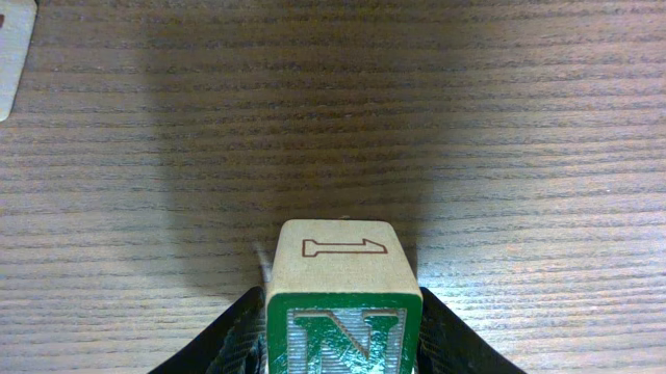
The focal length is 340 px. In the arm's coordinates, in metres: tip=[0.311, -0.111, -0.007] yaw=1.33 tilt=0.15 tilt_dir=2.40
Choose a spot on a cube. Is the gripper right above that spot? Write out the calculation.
Cube: pixel (343, 296)
Spot straight below the gripper: (331, 297)
Error right in the image ≈ 0.001 m
Error up in the image ≈ 0.023 m
Image right, in the arm's axes = (cos(yaw), sin(yaw)) = (cos(1.33), sin(1.33)) = (0.238, 0.971)
Image up, in the arm's axes = (-sin(yaw), cos(yaw)) = (-0.971, 0.238)
Move = error right × image right + error up × image up = 0.001 × (0.238, 0.971) + 0.023 × (-0.971, 0.238) = (-0.022, 0.006) m
New position = tip + move = (0.311, -0.111) + (-0.022, 0.006) = (0.289, -0.105) m
Distance to move = √((-0.022)² + 0.006²) = 0.023 m
Lined up (within 0.02 m)? 0.023 ≥ 0.02, so no
